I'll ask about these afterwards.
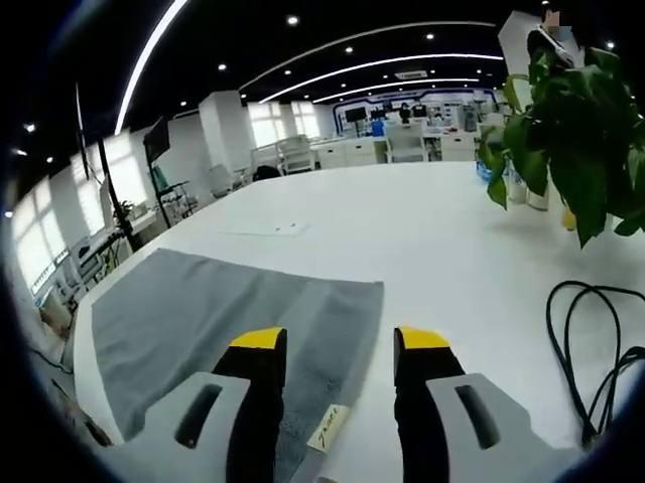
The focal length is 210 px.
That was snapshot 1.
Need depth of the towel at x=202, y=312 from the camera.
It's 0.24 m away.

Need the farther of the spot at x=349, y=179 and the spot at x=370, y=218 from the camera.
Farther: the spot at x=349, y=179

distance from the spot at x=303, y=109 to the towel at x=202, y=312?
Best guess: 6.82 m.

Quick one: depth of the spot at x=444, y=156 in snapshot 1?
Roughly 2.06 m.

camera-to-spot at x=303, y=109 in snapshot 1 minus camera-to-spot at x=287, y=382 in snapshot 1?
The gap is 5.58 m.

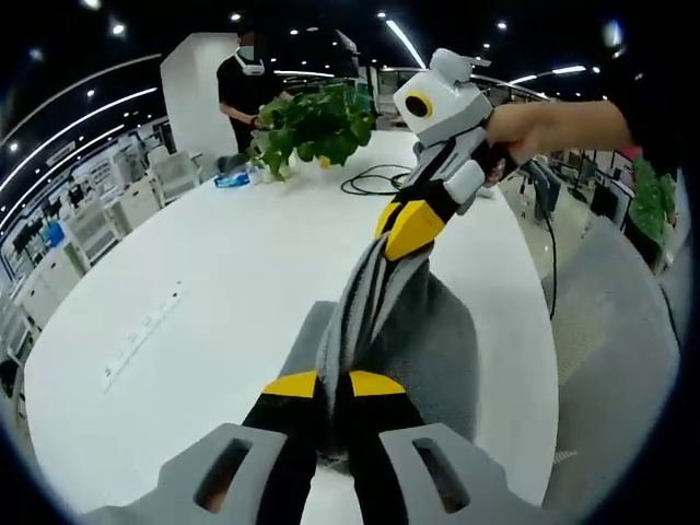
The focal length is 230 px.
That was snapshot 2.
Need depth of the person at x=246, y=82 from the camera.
Close to 1.05 m.

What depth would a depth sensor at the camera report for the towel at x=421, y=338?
It's 0.23 m away.

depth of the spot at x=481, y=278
I'd estimate 0.31 m.

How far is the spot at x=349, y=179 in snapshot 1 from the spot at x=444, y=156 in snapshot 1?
About 1.93 m.

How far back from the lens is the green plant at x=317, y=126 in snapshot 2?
Around 0.53 m.

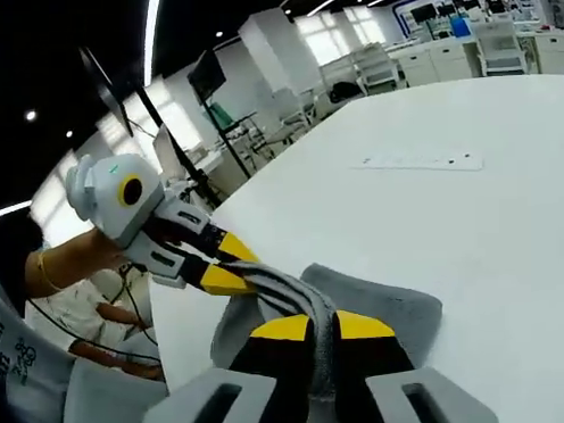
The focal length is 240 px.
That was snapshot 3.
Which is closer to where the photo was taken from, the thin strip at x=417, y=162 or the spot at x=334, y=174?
The thin strip at x=417, y=162.

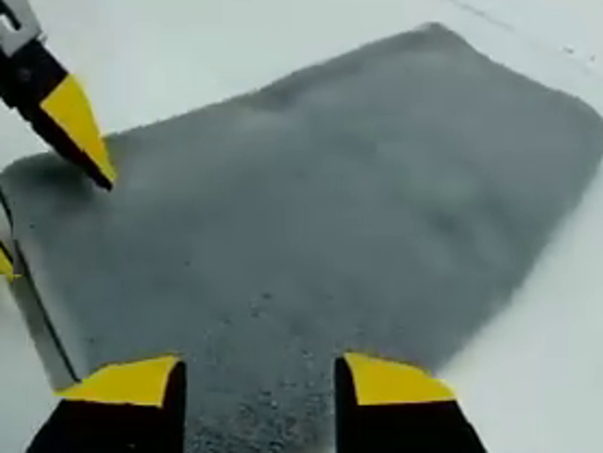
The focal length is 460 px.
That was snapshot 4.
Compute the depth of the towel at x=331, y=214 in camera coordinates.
About 0.22 m from the camera.

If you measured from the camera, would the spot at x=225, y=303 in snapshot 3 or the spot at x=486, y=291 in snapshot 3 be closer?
That's the spot at x=486, y=291 in snapshot 3.

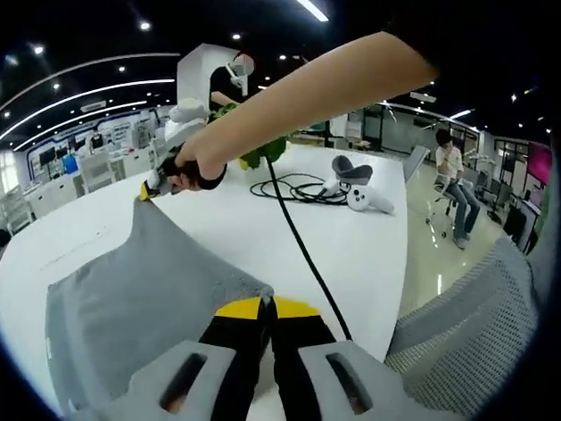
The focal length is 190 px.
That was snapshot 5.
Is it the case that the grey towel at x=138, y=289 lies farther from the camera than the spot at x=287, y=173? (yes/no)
no

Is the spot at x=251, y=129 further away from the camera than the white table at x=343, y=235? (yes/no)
no

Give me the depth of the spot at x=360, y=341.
Looks like 0.17 m.

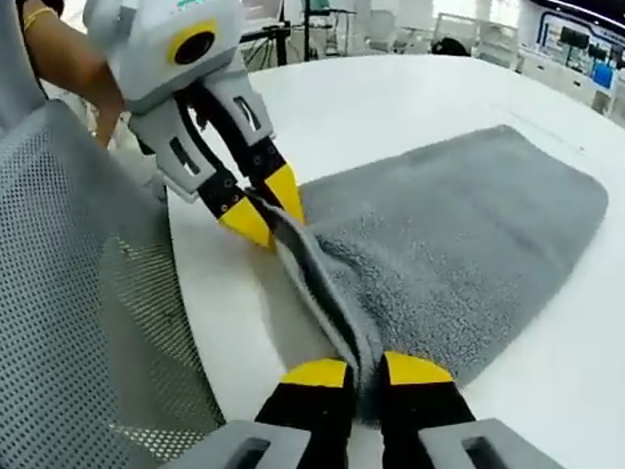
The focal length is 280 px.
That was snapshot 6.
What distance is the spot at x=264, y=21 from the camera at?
The spot at x=264, y=21 sits about 0.68 m away.

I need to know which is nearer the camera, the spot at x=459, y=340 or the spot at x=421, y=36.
The spot at x=459, y=340, it seems.

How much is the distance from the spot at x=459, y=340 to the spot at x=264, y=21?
0.93 m

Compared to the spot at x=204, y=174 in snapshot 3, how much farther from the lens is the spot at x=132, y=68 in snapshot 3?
Around 2.01 m, I think.

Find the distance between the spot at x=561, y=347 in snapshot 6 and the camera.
0.12 m from the camera.

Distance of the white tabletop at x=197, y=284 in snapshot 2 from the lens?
The depth is 0.35 m.

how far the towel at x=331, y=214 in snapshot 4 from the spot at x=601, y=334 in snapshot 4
Roughly 0.15 m.

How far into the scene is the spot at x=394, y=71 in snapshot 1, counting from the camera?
I'd estimate 4.55 m.

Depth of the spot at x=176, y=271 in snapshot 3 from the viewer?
I'd estimate 0.19 m.

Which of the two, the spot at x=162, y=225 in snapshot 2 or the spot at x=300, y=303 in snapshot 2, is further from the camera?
Probably the spot at x=162, y=225 in snapshot 2.

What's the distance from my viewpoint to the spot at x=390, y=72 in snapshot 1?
Estimated at 4.63 m.

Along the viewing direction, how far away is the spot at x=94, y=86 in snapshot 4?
Roughly 0.29 m from the viewpoint.

